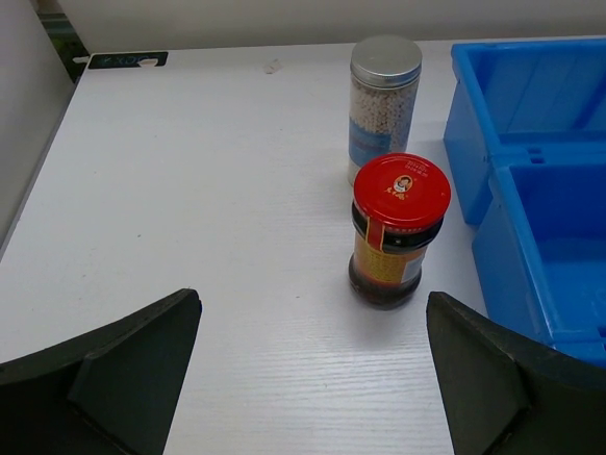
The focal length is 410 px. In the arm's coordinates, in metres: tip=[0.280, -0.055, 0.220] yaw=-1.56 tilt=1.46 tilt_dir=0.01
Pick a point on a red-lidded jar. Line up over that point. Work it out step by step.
Red-lidded jar: pixel (401, 190)
Spot straight below the gripper: (317, 418)
Error right in the image ≈ 0.055 m
Error up in the image ≈ 0.119 m
Image right, in the arm's axes = (cos(yaw), sin(yaw)) = (cos(-1.56), sin(-1.56)) = (0.011, -1.000)
Image up, in the arm's axes = (-sin(yaw), cos(yaw)) = (1.000, 0.011)
Move = error right · image right + error up · image up = 0.055 · (0.011, -1.000) + 0.119 · (1.000, 0.011) = (0.120, -0.054) m
Goal = tip + move = (0.280, -0.055) + (0.120, -0.054) = (0.400, -0.109) m
Distance to move = √(0.120² + (-0.054)²) = 0.132 m
Lined up before the move (within 0.02 m)? 0.132 ≥ 0.02, so no
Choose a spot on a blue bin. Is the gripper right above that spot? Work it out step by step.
Blue bin: pixel (535, 103)
Spot straight below the gripper: (317, 418)
Error right in the image ≈ 0.235 m
Error up in the image ≈ 0.319 m
Image right, in the arm's axes = (cos(yaw), sin(yaw)) = (cos(-1.56), sin(-1.56)) = (0.011, -1.000)
Image up, in the arm's axes = (-sin(yaw), cos(yaw)) = (1.000, 0.011)
Move = error right · image right + error up · image up = 0.235 · (0.011, -1.000) + 0.319 · (1.000, 0.011) = (0.322, -0.231) m
Goal = tip + move = (0.280, -0.055) + (0.322, -0.231) = (0.602, -0.286) m
Distance to move = √(0.322² + (-0.231)²) = 0.396 m
Lined up (within 0.02 m)? 0.396 ≥ 0.02, so no
